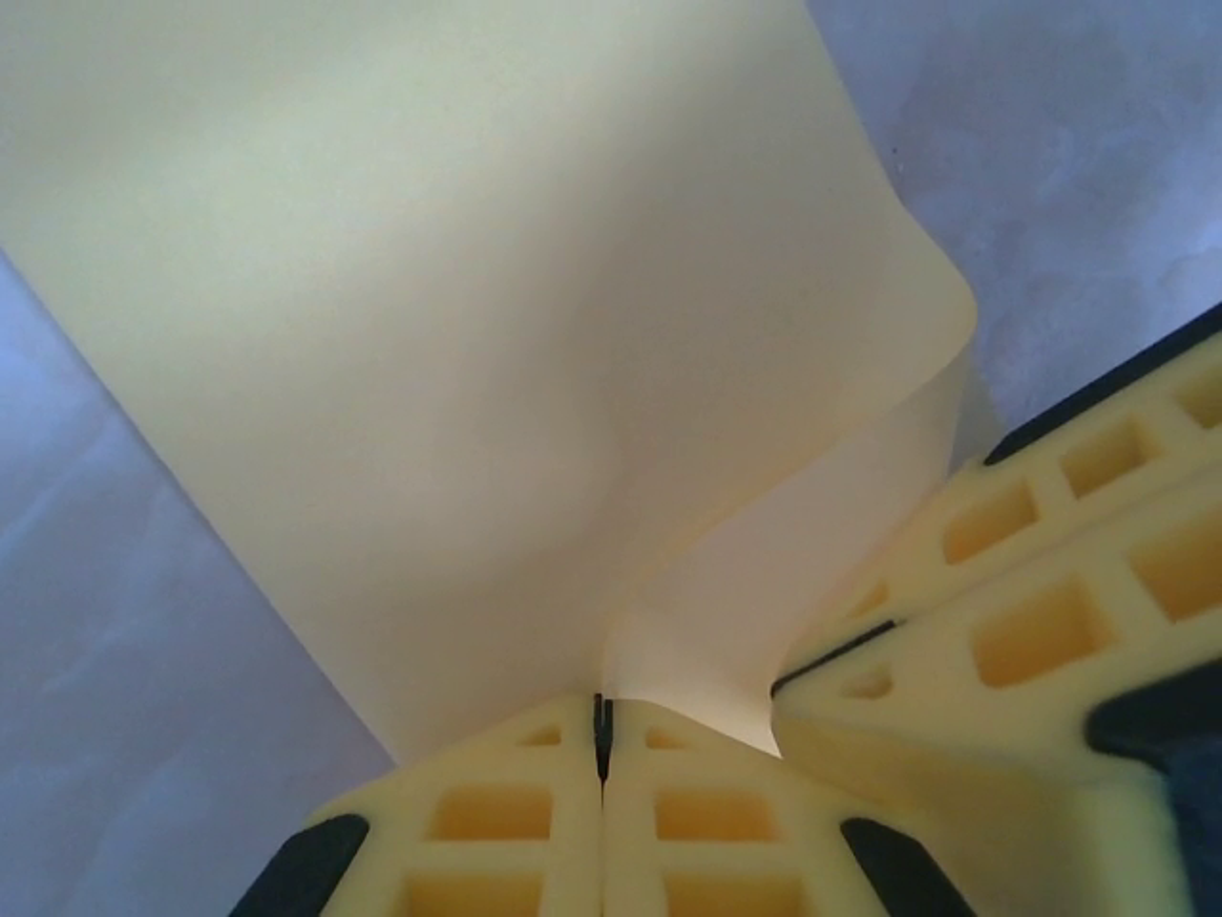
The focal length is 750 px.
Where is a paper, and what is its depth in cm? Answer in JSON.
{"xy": [472, 297], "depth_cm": 8.8}
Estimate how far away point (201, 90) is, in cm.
7.8
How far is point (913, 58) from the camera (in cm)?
10.7
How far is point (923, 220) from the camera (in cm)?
10.9
